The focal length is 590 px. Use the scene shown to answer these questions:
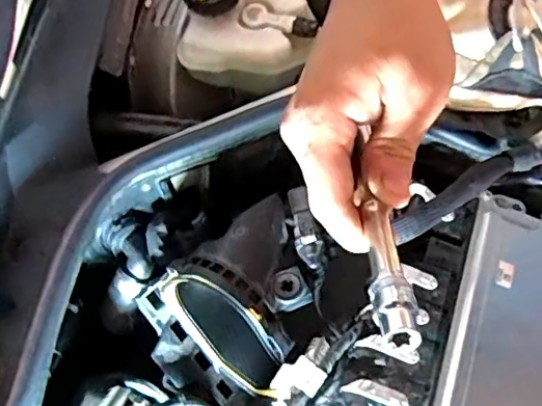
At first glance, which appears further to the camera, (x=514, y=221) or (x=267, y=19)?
(x=267, y=19)

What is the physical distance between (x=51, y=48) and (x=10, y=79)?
0.042 m

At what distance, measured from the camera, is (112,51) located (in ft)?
1.610

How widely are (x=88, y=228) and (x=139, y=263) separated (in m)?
0.089

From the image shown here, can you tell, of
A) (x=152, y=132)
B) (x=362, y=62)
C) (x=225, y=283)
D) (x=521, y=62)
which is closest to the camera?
(x=362, y=62)

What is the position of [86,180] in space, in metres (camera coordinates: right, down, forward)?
(-0.142, -0.016, 0.457)

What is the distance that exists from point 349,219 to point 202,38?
32.0 centimetres

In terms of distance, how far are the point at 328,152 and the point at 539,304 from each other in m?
0.266

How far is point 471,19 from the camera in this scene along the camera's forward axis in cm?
45.8

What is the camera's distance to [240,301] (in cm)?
39.9

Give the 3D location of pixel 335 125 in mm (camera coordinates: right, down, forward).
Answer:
(28, -33, 259)

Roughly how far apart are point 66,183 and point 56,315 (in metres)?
0.114

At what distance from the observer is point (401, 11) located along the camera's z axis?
0.270 meters

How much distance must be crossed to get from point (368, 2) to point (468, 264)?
0.769 ft

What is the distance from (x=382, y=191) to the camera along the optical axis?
26.2cm

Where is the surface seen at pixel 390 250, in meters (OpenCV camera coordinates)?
(0.051, 0.021, 0.248)

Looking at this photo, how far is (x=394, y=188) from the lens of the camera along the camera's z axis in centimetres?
26.3

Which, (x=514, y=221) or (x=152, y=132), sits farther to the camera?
(x=152, y=132)

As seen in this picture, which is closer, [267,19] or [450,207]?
[450,207]

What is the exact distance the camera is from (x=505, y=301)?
42.5 centimetres

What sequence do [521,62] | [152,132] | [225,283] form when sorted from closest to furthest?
1. [225,283]
2. [521,62]
3. [152,132]

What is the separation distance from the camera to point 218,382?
1.638ft

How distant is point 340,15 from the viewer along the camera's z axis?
0.280 m
